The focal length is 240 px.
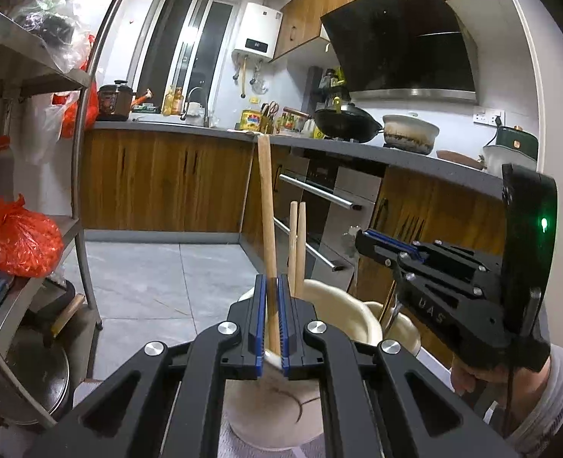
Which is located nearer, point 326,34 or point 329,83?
point 326,34

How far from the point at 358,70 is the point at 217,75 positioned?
1246mm

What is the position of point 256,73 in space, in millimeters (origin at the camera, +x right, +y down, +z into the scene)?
(-205, -1385, 1759)

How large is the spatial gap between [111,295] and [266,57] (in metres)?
2.079

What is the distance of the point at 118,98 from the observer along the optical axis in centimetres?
106.2

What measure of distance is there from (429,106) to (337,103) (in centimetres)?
55.1

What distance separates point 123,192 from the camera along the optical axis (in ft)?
3.982

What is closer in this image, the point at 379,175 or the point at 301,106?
the point at 379,175

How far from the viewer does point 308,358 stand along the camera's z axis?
7.0 centimetres

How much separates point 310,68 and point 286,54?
28.1 centimetres

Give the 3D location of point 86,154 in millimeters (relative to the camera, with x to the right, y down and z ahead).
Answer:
(-1176, -449, 1005)

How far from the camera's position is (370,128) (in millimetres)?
1026

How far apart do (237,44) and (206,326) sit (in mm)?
2019

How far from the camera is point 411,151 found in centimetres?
76.6

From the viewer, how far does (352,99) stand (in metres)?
1.413

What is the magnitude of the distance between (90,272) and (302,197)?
3.861 ft

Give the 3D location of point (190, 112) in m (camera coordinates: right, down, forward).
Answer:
(-0.723, -0.937, 1.627)

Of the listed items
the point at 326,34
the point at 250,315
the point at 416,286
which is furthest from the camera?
the point at 326,34

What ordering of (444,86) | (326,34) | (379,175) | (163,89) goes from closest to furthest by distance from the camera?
(379,175) → (444,86) → (326,34) → (163,89)

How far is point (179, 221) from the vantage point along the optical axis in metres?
1.461

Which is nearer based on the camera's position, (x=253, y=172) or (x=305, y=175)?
(x=305, y=175)

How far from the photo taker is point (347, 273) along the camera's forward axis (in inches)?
29.47

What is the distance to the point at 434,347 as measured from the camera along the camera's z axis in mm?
439
